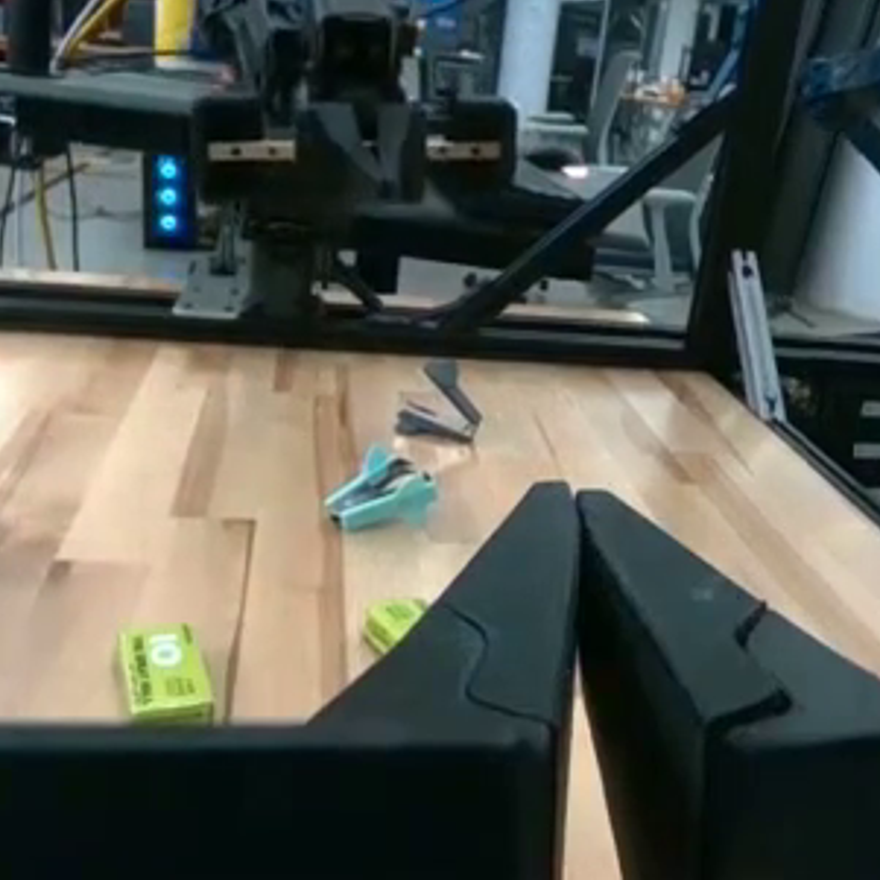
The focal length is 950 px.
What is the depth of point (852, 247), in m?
3.36
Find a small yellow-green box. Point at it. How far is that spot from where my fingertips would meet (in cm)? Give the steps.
Where the fingertips would meet: at (575, 528), depth ~ 11.0 cm
Small yellow-green box: at (159, 650), depth ~ 36.3 cm
Forward = object depth - fingertip depth = 36.3 - 11.0 = 25.3 cm
Right of the fingertips ~ -13.6 cm
Down from the fingertips ~ 9.2 cm
Distance = sqrt(forward**2 + right**2 + down**2) = sqrt(25.3**2 + (-13.6)**2 + 9.2**2) = 30.2 cm
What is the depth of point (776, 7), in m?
0.70
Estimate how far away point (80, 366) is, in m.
0.64
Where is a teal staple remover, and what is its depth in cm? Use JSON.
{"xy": [393, 495], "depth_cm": 51.6}
